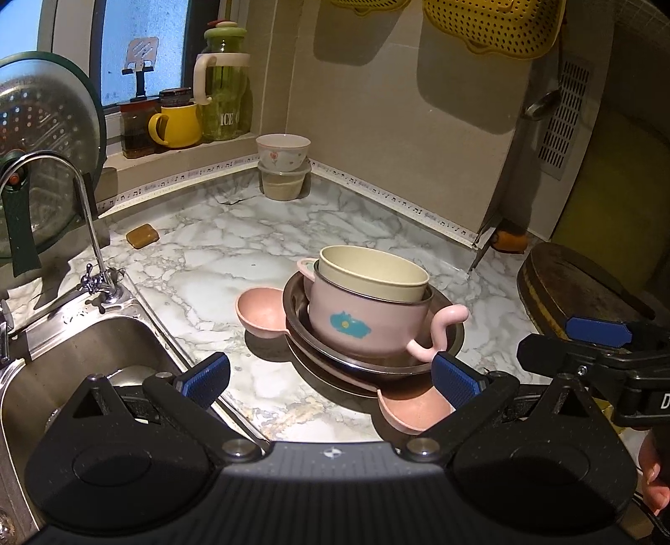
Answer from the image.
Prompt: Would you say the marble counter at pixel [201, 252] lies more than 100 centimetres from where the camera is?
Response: no

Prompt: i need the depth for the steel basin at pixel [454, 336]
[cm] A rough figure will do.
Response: about 29 centimetres

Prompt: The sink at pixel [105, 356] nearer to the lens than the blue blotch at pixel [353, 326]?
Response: no

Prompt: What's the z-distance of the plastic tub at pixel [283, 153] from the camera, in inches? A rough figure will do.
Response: about 23 inches

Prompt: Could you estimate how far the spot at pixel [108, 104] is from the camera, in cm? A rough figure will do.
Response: about 43 centimetres

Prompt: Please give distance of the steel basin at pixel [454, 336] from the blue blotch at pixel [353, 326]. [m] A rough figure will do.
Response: about 0.11 metres

